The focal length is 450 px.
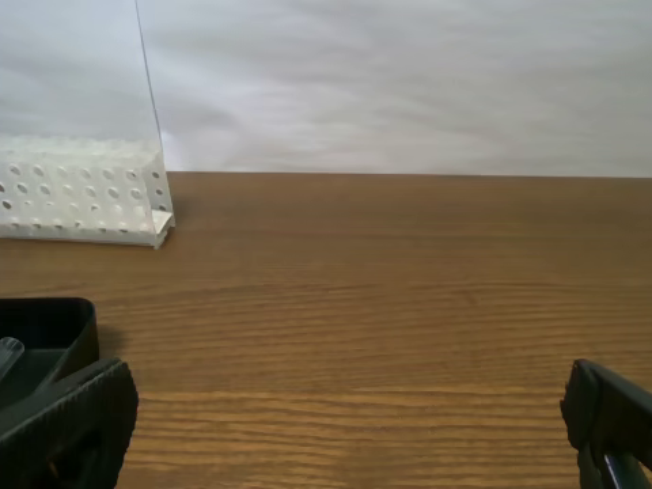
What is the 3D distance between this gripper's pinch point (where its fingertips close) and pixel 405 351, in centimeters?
25.3

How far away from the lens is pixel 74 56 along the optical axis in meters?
0.556

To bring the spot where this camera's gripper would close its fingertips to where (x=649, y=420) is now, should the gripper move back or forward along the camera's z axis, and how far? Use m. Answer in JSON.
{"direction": "back", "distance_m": 0.030}

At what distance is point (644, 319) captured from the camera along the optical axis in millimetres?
372

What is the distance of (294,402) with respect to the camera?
0.983 feet

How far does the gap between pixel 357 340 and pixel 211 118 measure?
38.8cm

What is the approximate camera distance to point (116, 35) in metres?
0.546

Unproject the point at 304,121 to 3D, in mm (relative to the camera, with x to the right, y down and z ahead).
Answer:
(-27, -165, 602)

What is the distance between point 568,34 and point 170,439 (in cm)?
61.3

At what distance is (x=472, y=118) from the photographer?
1.959 ft

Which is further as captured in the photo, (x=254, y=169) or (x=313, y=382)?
(x=254, y=169)

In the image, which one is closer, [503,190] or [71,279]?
[71,279]

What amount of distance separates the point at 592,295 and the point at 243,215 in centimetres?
37.6

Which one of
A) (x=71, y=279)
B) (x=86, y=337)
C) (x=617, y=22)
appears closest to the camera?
(x=86, y=337)

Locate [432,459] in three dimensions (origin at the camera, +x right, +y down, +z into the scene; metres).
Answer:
(0.065, 0.130, 0.263)

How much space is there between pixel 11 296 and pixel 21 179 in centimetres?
11.8

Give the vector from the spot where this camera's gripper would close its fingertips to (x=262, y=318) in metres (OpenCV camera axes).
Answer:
(-0.057, 0.030, 0.274)

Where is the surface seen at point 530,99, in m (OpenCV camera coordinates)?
(0.275, -0.194, 0.583)

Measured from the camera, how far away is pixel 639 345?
0.345m

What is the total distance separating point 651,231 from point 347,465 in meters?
0.470

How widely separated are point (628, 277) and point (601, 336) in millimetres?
111

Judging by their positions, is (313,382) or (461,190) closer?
(313,382)

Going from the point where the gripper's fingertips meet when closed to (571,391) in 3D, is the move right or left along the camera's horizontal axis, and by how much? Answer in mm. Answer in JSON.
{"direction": "right", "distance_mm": 48}

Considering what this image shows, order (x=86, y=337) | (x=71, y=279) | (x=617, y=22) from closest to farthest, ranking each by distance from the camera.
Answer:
1. (x=86, y=337)
2. (x=71, y=279)
3. (x=617, y=22)

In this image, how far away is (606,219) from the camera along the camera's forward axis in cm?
52.7

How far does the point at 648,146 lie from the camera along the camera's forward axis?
61.6 cm

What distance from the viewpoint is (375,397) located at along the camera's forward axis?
11.96 inches
